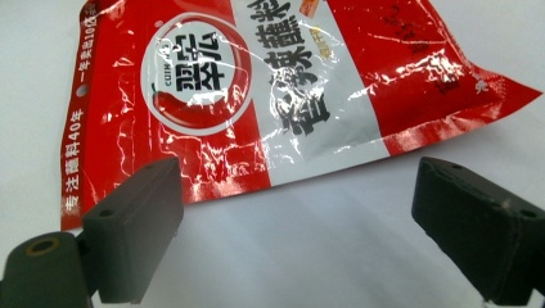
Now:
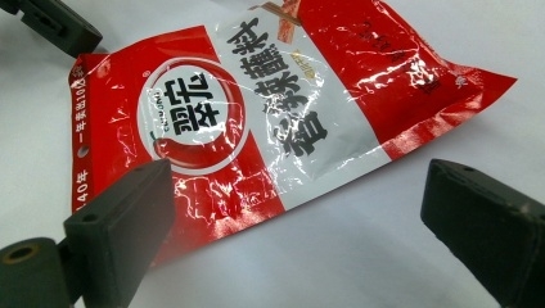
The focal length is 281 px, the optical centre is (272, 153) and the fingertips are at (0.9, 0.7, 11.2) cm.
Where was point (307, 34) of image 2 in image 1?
[331, 10]
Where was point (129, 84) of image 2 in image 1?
[139, 31]
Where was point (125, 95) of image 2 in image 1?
[133, 42]
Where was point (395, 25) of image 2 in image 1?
[424, 14]
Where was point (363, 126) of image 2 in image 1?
[367, 115]
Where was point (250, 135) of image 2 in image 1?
[251, 104]
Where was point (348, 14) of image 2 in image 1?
out of view
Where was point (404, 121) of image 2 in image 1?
[411, 117]
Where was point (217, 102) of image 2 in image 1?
[225, 65]
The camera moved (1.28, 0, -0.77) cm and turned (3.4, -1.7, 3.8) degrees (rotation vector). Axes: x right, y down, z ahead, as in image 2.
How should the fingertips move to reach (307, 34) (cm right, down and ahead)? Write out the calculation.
In image 1: (331, 10)
Lens distortion: small
Without the rotation = (331, 10) rotated by (-3.4, 1.7, -3.8) degrees = (329, 26)
Disparity in x = 329 - 307 = 22 px
Pixels from centre = 329 - 272 = 57 px
Depth = (focal length × move right - pixels from centre × move ahead) / disparity = (281 × 1.28 - 57 × (-0.77)) / 22 = (359.68 - (-43.89)) / 22 = 403.57 / 22 = 18.3 cm
Right of the camera ≈ 2.4 cm
Down from the camera ≈ -7.9 cm
Offset = (right, down, depth) - fingertips = (2.4, -7.9, 18.3) - (0.9, 0.7, 11.2) = (1.5, -8.6, 7.1) cm
Between the fingers? no
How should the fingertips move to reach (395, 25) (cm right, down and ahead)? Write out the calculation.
In image 1: (424, 14)
Lens distortion: small
Without the rotation = (424, 14) rotated by (-3.4, 1.7, -3.8) degrees = (422, 22)
Disparity in x = 422 - 395 = 27 px
Pixels from centre = 422 - 272 = 150 px
Depth = (focal length × move right - pixels from centre × move ahead) / disparity = (281 × 1.28 - 150 × (-0.77)) / 27 = (359.68 - (-115.5)) / 27 = 475.18 / 27 = 17.6 cm
Right of the camera ≈ 7.8 cm
Down from the camera ≈ -8.2 cm
Offset = (right, down, depth) - fingertips = (7.8, -8.2, 17.6) - (0.9, 0.7, 11.2) = (6.9, -8.9, 6.4) cm
Between the fingers? no
